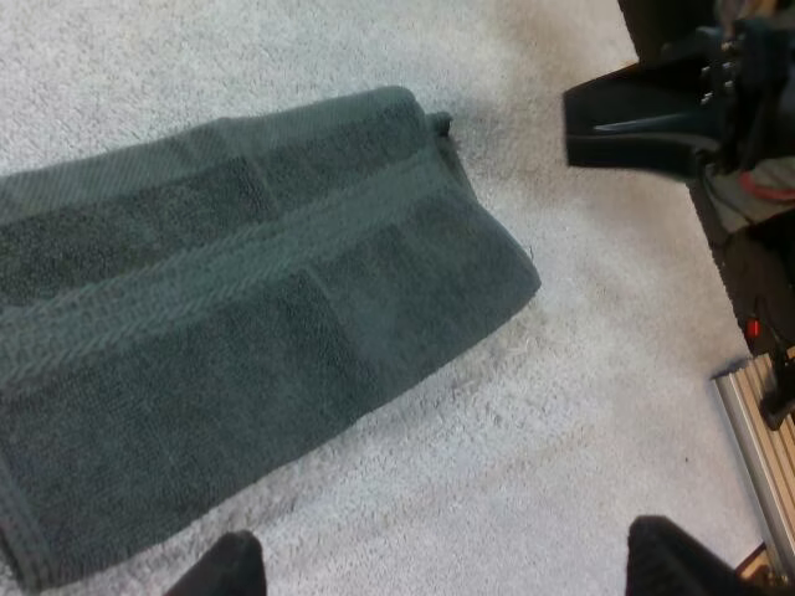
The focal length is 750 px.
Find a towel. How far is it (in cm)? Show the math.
Pixel: (225, 286)
Edges: (120, 149), (297, 457)
Apparent span = sqrt((297 - 120)^2 + (457 - 149)^2) = 355 px
Physical span ≈ 13.6 cm
Distance = focal length * physical span / apparent span = 750 * 13.6 / 355 = 28.7 cm
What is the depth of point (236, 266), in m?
0.306
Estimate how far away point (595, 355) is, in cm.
45.2
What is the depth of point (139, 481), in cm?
25.9
